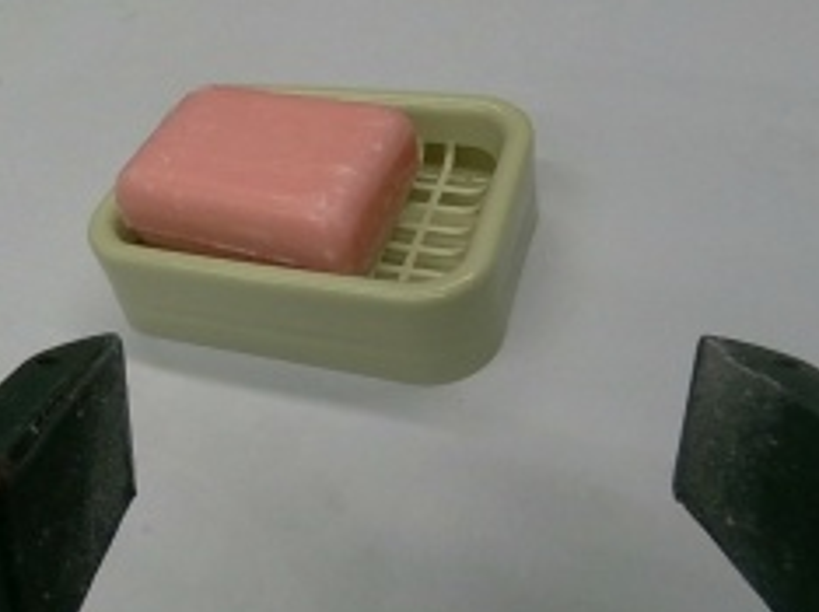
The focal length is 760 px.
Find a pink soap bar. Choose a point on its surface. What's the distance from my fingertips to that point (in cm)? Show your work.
Where the fingertips would meet: pixel (402, 397), depth ≈ 11.2 cm
Pink soap bar: pixel (267, 176), depth ≈ 20.4 cm
Forward = object depth − fingertip depth = 20.4 − 11.2 = 9.2 cm
Right of the fingertips ≈ -2.9 cm
Down from the fingertips ≈ -5.4 cm
Distance = √(forward² + right² + down²) = √(9.2² + (-2.9)² + (-5.4)²) = 11.1 cm
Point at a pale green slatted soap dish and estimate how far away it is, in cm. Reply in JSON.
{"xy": [407, 326], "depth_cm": 19.3}
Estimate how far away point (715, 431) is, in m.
0.092
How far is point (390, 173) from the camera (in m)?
0.205
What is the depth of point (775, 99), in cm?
25.3
